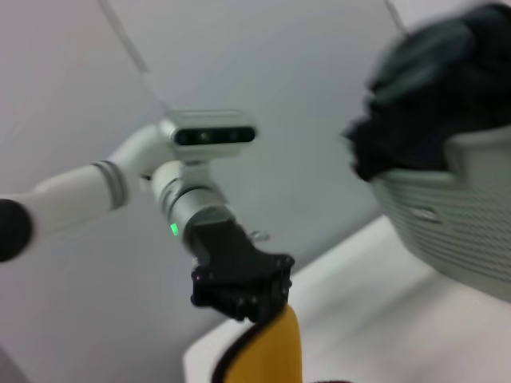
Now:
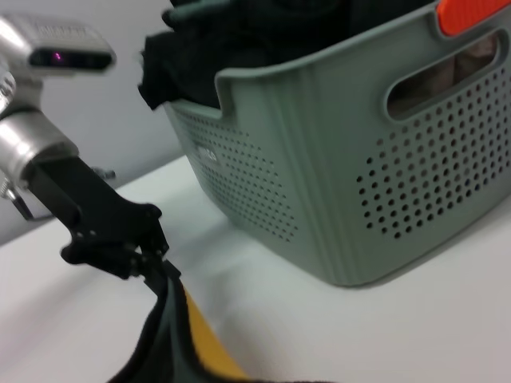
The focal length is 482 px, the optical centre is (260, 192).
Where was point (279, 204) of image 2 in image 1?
out of view
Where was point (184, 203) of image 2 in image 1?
[390, 265]
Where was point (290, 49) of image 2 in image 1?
[501, 108]
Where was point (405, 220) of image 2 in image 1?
out of view
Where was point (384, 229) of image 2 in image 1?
out of view
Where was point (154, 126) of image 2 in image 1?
[345, 198]
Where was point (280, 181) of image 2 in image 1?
out of view
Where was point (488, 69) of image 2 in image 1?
out of view
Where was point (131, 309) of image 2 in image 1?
[372, 365]
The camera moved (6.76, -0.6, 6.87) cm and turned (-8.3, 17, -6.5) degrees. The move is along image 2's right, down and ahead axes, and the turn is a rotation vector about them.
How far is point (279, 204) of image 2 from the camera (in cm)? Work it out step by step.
Match in image 1: out of view, so can't triangulate
Estimated depth ≈ 38.4 cm
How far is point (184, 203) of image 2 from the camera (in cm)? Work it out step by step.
Match in image 1: (390, 265)
Lens distortion: small
Corrected for the turn = (390, 265) rotated by (8.3, -17, 6.5) degrees = (239, 199)
Parallax in x = 239 − 184 = 55 px
Pixels from centre = 239 − 260 = -21 px
Depth = (focal length × move right − pixels from centre × move ahead) / parallax = (482 × 6.76 − (-21) × 6.87) / 55 = (3258.32 − (-144.27)) / 55 = 3402.59 / 55 = 61.9 cm
